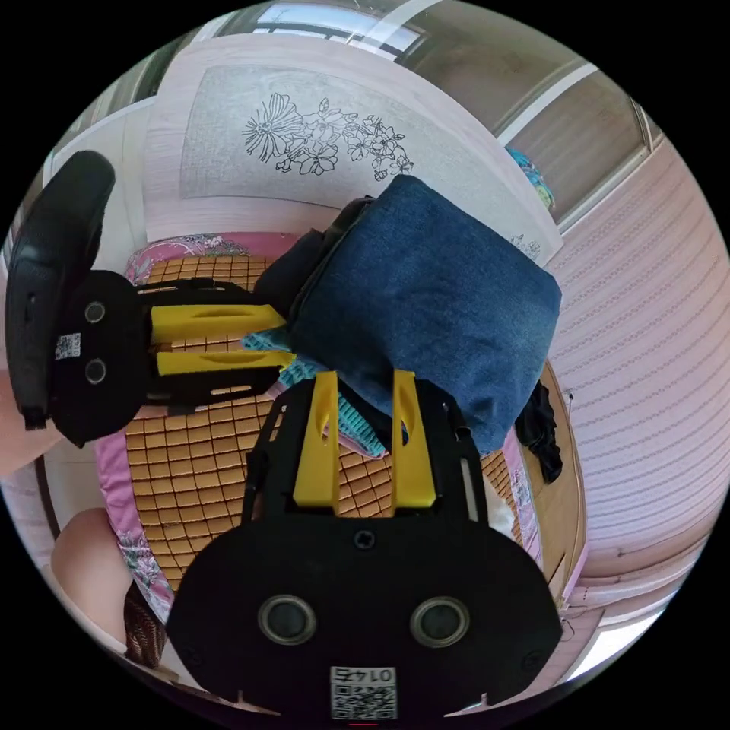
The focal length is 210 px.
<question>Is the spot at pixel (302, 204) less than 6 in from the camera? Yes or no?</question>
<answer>no</answer>
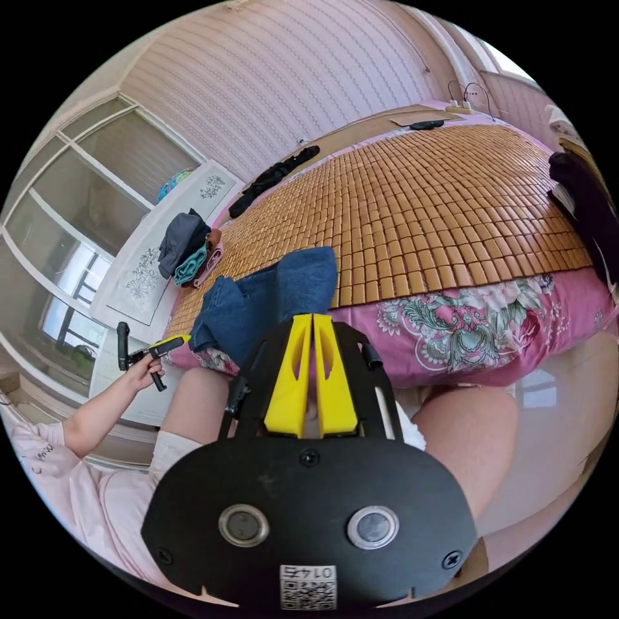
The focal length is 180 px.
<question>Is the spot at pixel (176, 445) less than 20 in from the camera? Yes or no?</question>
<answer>yes</answer>
